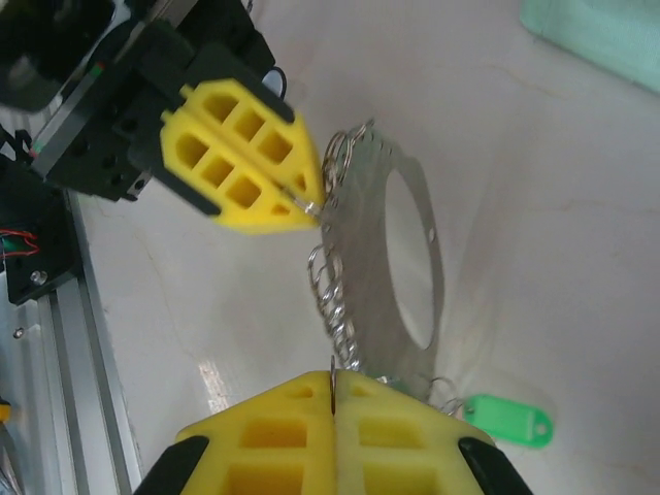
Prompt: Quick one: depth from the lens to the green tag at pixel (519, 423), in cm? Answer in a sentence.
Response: The green tag at pixel (519, 423) lies at roughly 23.3cm from the camera.

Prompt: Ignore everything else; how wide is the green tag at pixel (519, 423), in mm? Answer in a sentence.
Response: From the image, the width of the green tag at pixel (519, 423) is estimated at 23mm.

